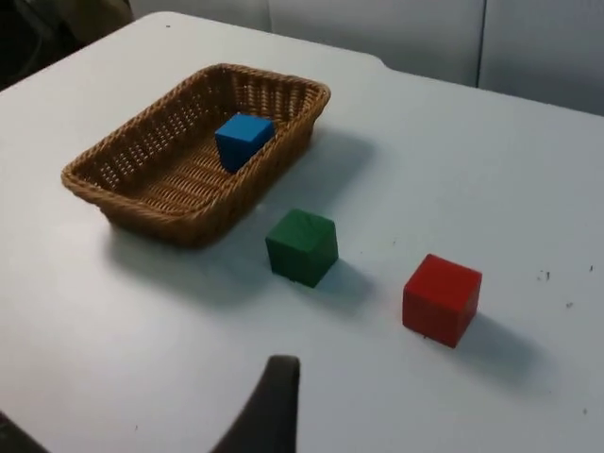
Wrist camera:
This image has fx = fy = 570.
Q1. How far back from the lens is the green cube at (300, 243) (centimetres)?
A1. 52.7 centimetres

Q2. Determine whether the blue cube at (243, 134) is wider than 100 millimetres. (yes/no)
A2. no

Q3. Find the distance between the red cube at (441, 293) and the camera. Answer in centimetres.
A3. 46.6 centimetres

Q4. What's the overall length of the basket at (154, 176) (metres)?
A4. 0.294 metres

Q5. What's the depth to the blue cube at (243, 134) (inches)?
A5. 25.5 inches

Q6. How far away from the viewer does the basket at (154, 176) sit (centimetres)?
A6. 69.6 centimetres

